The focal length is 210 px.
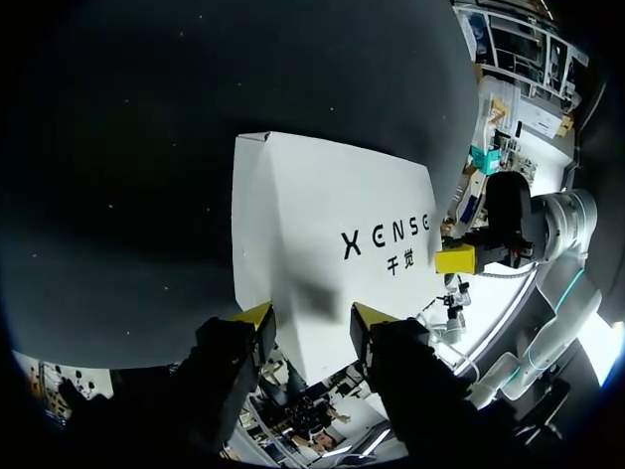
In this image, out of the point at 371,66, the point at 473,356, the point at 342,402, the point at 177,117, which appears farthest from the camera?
the point at 342,402

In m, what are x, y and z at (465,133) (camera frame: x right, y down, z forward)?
(0.411, -0.268, 0.404)

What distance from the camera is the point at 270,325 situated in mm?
105

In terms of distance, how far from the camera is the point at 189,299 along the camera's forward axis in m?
0.146

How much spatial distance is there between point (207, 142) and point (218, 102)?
0.025 metres

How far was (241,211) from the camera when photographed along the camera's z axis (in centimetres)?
12.6

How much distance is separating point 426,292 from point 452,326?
1299 mm

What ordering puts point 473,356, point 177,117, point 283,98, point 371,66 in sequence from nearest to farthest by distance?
1. point 177,117
2. point 283,98
3. point 371,66
4. point 473,356

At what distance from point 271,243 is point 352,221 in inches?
2.02

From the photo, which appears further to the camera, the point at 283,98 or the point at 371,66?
the point at 371,66

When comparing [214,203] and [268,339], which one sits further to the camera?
[214,203]

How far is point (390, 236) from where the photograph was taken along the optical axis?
0.153 m

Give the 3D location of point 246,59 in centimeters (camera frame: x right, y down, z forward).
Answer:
(-4.0, -10.5, 8.8)

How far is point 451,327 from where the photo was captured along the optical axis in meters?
1.061

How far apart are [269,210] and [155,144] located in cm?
7.8

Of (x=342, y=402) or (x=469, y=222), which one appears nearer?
(x=469, y=222)

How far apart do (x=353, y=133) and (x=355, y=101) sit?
0.100 feet

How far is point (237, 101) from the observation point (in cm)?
10.2

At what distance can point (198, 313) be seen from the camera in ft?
0.519

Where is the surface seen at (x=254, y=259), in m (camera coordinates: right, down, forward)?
(-0.035, 0.015, 0.124)

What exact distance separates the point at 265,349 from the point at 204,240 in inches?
3.37

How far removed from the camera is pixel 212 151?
109 mm

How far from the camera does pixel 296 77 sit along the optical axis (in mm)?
114
